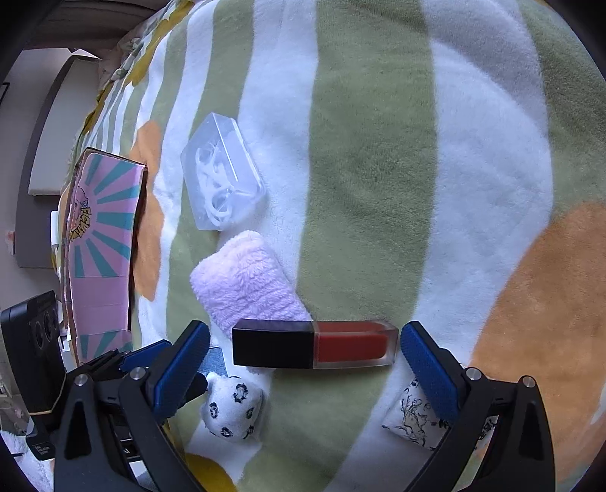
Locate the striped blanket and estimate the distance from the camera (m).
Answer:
(379, 151), 0.103 m

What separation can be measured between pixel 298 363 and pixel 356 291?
4.8cm

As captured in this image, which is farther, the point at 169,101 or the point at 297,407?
the point at 169,101

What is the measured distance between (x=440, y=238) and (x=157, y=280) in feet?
0.830

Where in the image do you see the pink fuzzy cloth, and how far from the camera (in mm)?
(246, 280), 120 mm

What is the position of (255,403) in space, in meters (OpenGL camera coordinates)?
(-0.033, -0.102, -0.135)

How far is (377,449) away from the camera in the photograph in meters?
0.101

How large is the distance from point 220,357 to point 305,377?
0.247 feet

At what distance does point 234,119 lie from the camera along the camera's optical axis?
0.501ft

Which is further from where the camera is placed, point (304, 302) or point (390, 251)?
point (304, 302)

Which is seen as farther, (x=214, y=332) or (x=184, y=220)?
(x=184, y=220)

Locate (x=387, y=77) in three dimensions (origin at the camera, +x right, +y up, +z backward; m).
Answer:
(0.045, 0.096, -0.090)

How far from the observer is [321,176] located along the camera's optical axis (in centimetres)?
12.3

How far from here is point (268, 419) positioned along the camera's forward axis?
0.144 m

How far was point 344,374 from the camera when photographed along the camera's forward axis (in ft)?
0.384

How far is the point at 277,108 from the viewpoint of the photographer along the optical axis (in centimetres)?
13.1

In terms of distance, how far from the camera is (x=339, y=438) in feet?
0.378

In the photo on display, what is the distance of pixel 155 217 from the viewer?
214 mm

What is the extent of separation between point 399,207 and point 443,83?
7.3 centimetres
